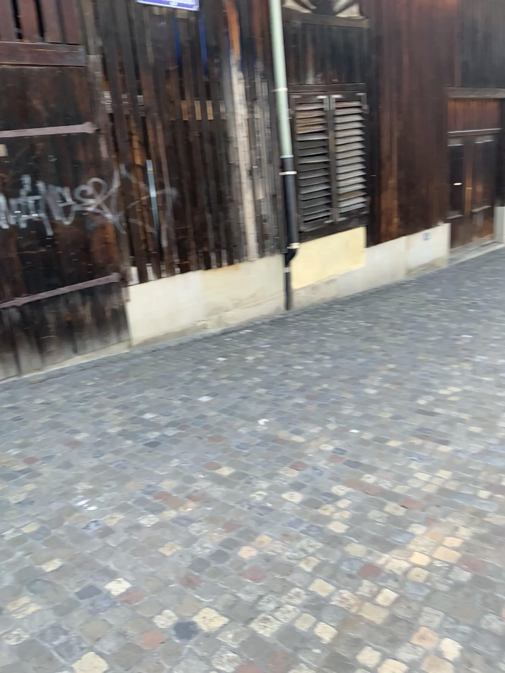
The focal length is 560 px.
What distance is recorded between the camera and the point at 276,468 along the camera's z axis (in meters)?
3.30

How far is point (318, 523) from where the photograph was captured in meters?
2.72

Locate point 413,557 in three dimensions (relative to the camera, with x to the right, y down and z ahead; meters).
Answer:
(0.70, 0.97, 2.44)

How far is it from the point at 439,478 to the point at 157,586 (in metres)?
1.66

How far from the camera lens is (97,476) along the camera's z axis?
326cm

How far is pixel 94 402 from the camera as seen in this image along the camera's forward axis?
14.7 feet

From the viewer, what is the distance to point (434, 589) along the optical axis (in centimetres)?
224

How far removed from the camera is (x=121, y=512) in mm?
2854

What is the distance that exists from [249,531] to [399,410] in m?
1.89

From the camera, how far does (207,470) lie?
3.29m

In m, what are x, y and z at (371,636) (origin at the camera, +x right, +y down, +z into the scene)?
(0.42, 1.08, 2.01)

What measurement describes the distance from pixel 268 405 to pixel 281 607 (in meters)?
2.22

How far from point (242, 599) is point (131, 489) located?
3.62 feet

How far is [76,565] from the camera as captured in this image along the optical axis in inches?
95.9

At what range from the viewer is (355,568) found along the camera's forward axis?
7.82 feet

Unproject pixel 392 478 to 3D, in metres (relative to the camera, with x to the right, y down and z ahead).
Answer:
(0.78, 0.81, 3.14)

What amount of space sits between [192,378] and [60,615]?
2924 millimetres
